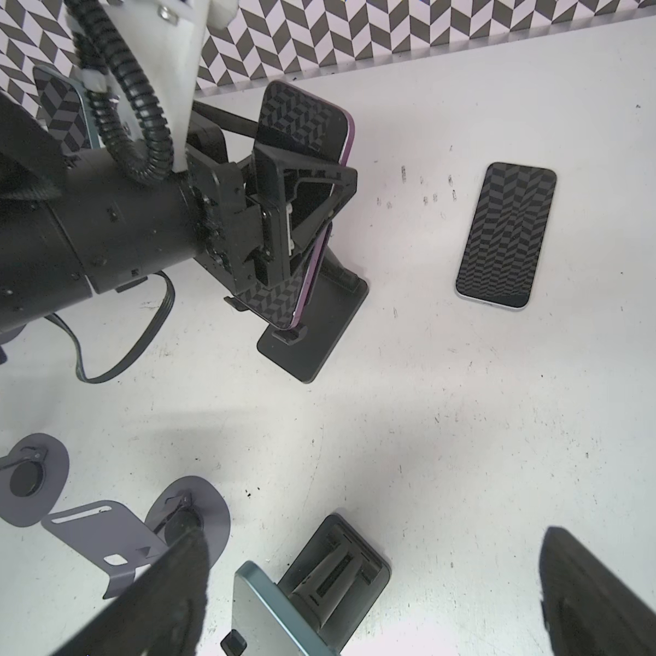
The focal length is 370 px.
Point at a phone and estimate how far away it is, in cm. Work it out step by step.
Location: (501, 253)
Edge pixels: (489, 303), (521, 165)
Size in pixels = √((521 − 489)² + (303 − 165)²) = 142 px
Real size ≈ 15.4 cm
Distance = focal length × real size ÷ size in pixels = 370 × 15.4 ÷ 142 = 40.1 cm
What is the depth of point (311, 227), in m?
0.24
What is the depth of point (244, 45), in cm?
46.6
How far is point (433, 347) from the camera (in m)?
0.36
